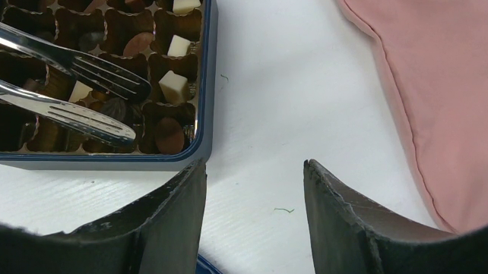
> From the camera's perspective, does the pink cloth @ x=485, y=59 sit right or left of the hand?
Right
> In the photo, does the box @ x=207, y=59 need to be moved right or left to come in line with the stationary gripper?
Right
